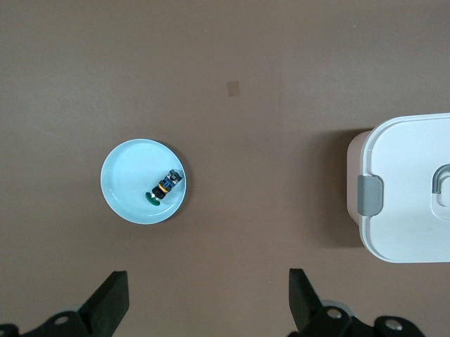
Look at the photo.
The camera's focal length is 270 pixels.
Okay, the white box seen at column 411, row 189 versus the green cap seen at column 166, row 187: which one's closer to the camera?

the white box

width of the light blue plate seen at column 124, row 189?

approx. 18.5 centimetres

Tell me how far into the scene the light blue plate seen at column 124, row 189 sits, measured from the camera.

approx. 59.7 centimetres

